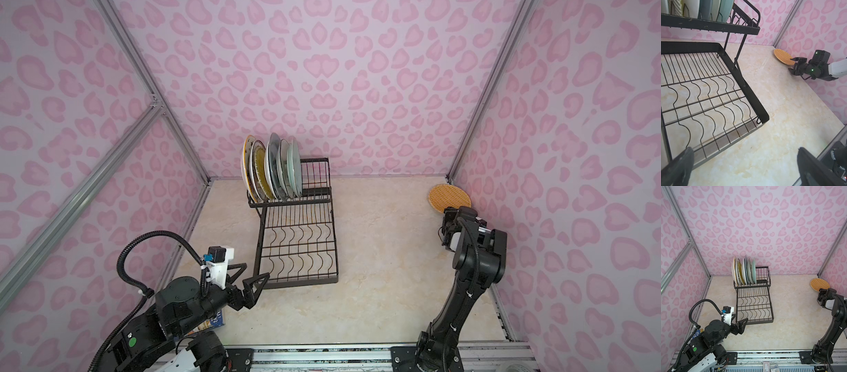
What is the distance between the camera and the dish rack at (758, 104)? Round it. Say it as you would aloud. forty centimetres
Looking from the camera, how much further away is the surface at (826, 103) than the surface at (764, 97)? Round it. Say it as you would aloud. twenty-five centimetres
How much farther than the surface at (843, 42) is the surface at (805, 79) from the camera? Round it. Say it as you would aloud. eighteen centimetres
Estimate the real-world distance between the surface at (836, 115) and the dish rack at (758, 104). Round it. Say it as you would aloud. sixty-two centimetres
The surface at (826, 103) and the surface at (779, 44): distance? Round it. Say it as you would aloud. fifty-six centimetres
